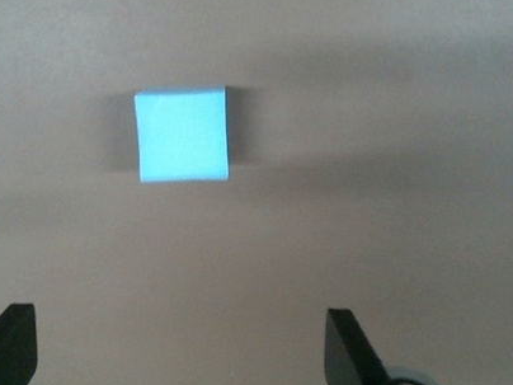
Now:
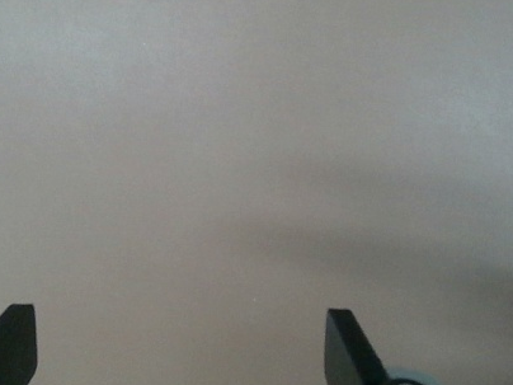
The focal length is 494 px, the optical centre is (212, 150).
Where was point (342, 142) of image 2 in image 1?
[302, 126]
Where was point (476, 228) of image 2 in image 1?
out of view
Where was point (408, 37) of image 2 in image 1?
out of view
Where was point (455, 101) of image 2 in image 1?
[463, 20]
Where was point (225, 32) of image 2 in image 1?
[79, 0]
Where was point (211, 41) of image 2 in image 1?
[62, 19]
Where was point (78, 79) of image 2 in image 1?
out of view
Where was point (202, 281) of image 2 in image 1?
[150, 367]
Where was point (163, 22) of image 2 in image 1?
out of view
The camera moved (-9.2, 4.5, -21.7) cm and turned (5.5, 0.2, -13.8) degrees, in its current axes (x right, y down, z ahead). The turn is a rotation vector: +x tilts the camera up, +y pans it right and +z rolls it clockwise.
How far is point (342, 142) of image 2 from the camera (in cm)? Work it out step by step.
Match in image 1: (302, 126)
Lens distortion: small
With the camera's turn undone = (302, 126) rotated by (-5.5, -0.2, 13.8) degrees = (298, 195)
Parallax in y = 195 − 142 = 53 px
Pixels from centre = 195 − 150 = 45 px
Depth = (focal length × move down − pixels from centre × move ahead) ÷ parallax = (494 × 4.5 − 45 × (-21.7)) ÷ 53 = (2223 − (-976.5)) ÷ 53 = 3199.5 ÷ 53 = 60.4 cm
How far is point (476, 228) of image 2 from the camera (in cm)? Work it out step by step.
Match in image 1: out of view, so can't triangulate
Estimated depth ≈ 60.6 cm
